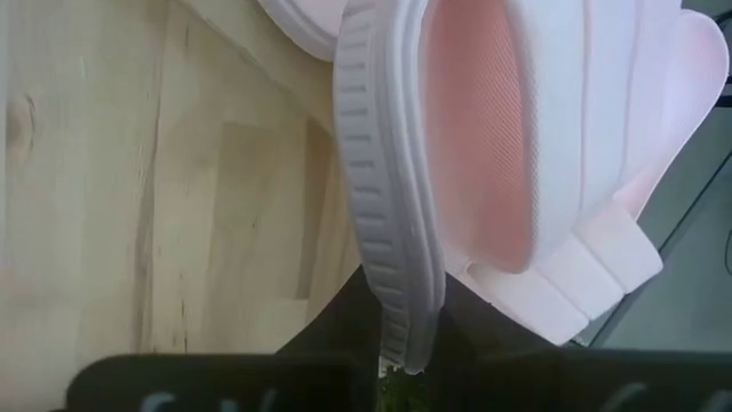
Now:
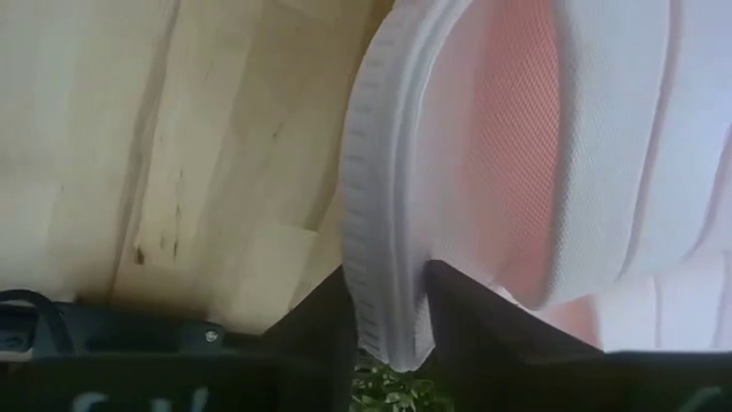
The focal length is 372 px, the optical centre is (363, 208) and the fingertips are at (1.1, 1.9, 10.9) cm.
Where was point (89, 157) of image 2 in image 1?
[101, 278]
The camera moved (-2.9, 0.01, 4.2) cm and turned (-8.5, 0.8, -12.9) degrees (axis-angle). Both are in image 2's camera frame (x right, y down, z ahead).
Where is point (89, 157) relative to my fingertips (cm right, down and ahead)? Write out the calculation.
In image 1: (101, 278)
Lens distortion: small
Corrected for the turn = (101, 278) rotated by (8.5, -0.8, 12.9) degrees = (92, 162)
Parallax in y = 162 - 157 = 5 px, too small to triangulate
Depth: about 24.4 cm
Right of the camera: about -18.2 cm
Down from the camera: about -3.4 cm
From the fingertips = (right, down, depth) - fingertips = (-18.2, -3.4, 24.4) - (1.1, 1.9, 10.9) = (-19.3, -5.3, 13.5) cm
Between the fingers? no
